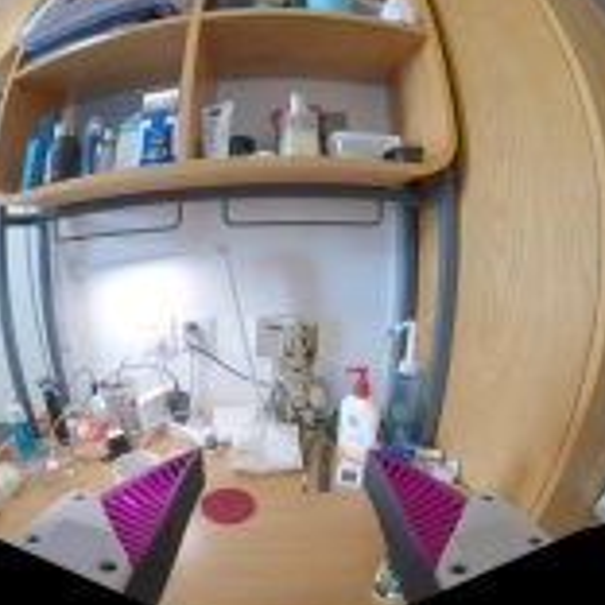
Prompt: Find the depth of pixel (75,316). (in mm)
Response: 722 mm

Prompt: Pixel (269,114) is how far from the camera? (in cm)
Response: 65.4 cm

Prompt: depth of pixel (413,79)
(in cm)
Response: 51.9 cm

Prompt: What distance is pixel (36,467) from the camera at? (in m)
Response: 0.461 m

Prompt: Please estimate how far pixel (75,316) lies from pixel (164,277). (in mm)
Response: 277 mm

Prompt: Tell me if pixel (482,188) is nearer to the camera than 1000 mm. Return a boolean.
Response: true

